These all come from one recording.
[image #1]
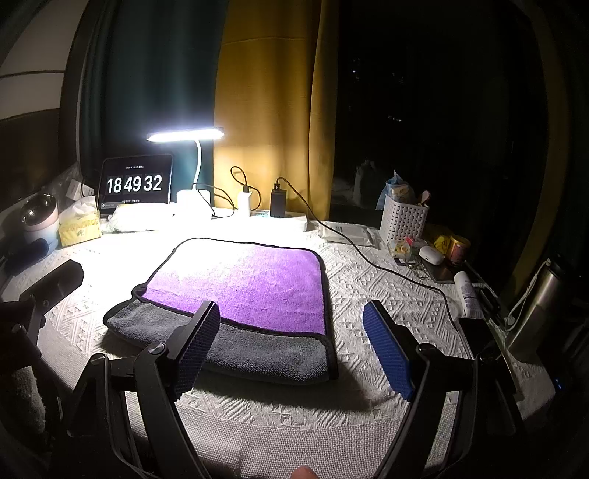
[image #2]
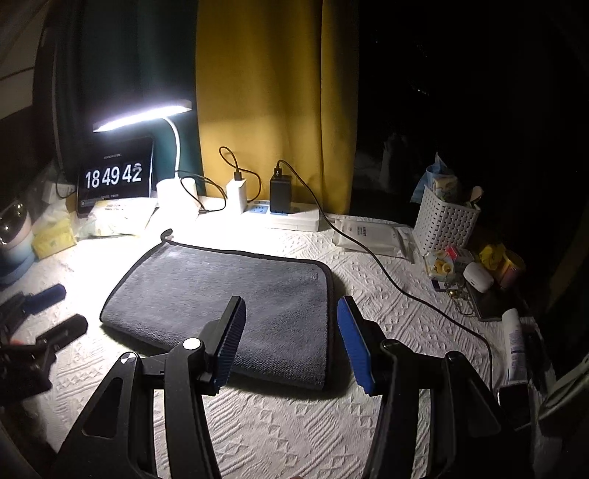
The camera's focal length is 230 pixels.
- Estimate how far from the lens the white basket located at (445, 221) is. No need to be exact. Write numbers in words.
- thirteen inches
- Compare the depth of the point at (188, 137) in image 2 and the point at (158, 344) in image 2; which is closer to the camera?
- the point at (158, 344) in image 2
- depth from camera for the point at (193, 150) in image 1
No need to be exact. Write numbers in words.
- twenty-two inches
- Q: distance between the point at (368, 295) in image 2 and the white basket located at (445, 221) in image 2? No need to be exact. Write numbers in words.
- eight inches
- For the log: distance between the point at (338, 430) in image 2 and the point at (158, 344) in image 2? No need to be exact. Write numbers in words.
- eight inches
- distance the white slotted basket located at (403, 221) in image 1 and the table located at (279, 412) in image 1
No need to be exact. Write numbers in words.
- nineteen inches
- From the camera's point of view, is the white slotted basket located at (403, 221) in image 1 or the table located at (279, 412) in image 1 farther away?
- the white slotted basket
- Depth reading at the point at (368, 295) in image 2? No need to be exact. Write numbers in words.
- twelve inches
